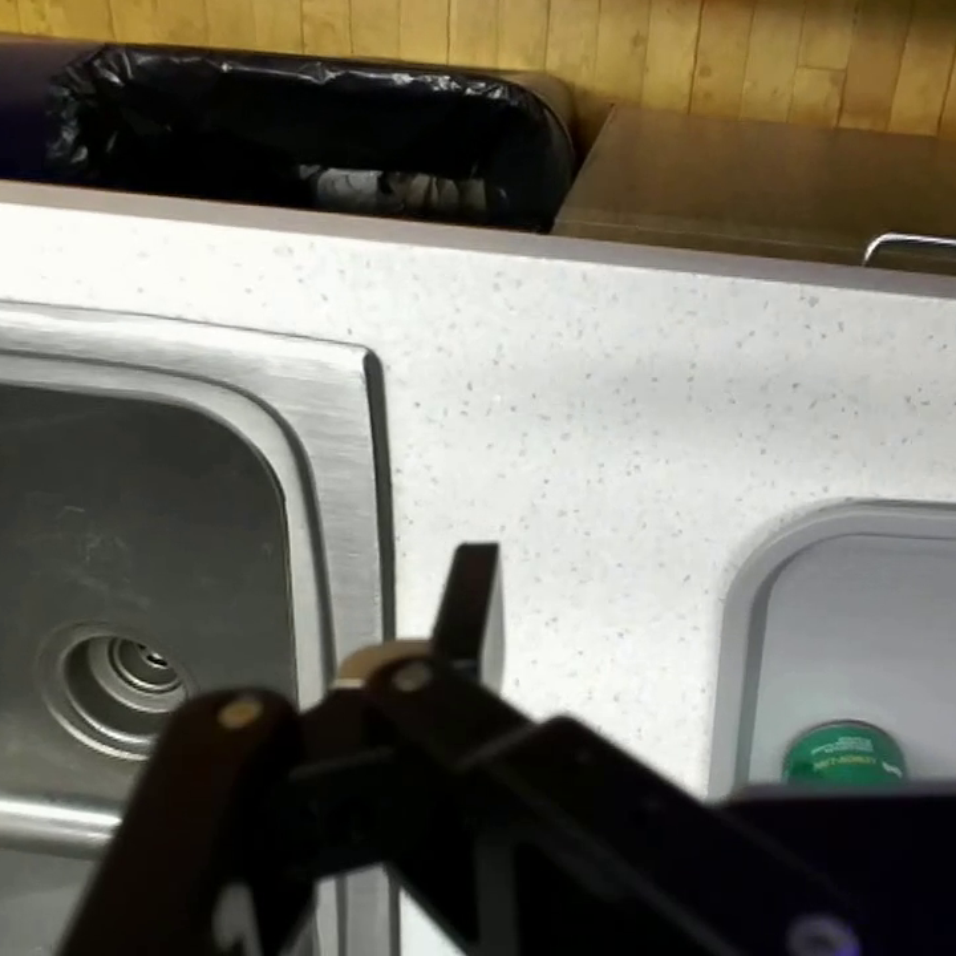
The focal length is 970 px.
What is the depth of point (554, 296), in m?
0.376
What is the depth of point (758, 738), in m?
0.459
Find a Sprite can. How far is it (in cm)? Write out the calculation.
Position in the image: (843, 753)
Edges: (785, 754), (903, 754)
Span in pixels = 903 - 785 = 118 px
True span ≈ 5.4 cm
Distance from the camera = focal length × true span / span in pixels = 970 × 5.4 / 118 = 44.4 cm
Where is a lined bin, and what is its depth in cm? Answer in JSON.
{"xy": [308, 128], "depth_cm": 72.8}
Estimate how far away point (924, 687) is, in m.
0.438
